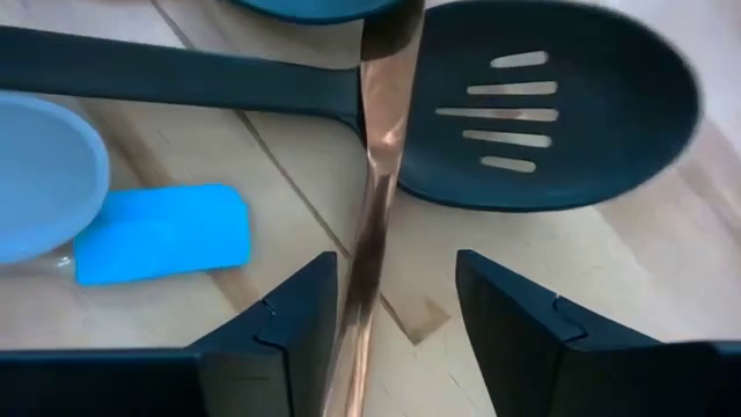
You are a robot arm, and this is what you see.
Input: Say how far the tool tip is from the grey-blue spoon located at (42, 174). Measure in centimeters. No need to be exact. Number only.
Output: 12
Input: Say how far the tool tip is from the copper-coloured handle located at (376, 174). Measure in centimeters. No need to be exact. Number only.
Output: 4
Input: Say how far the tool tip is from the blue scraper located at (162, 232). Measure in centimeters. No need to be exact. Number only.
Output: 9
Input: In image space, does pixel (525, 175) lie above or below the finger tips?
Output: above
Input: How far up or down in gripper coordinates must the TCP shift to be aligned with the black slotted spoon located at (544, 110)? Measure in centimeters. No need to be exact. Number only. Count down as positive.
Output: -4
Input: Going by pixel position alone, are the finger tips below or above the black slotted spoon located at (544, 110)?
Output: below
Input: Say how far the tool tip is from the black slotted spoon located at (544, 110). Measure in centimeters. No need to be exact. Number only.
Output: 8
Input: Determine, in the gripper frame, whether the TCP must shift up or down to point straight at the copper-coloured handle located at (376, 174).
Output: up
